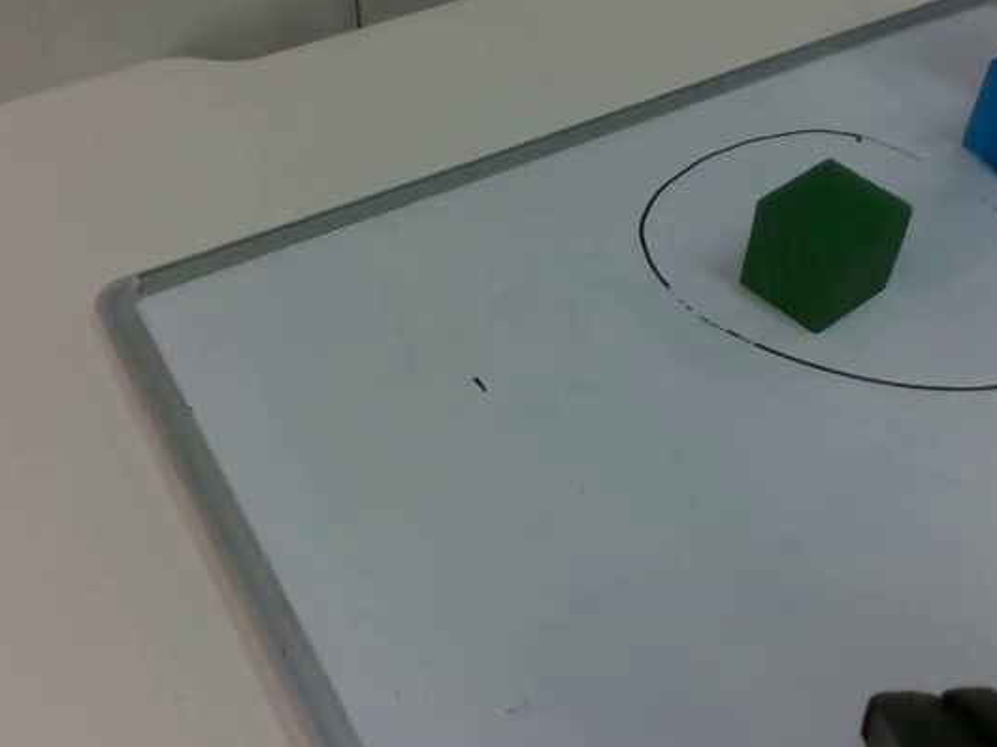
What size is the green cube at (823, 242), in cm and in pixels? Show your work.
Actual size ~ 6.8 cm
Endpoints: (784, 310), (860, 178)
Size in pixels = sqrt((860 - 784)**2 + (310 - 178)**2) = 152 px
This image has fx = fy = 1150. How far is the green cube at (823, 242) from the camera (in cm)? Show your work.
Depth = focal length * actual size / size in pixels = 1150 * 6.8 / 152 = 51.4 cm
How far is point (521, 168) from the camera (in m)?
0.635
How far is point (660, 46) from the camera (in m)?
0.717
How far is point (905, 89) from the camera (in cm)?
67.8
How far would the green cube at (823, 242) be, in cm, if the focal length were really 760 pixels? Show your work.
Depth = focal length * actual size / size in pixels = 760 * 6.8 / 152 = 34.0 cm
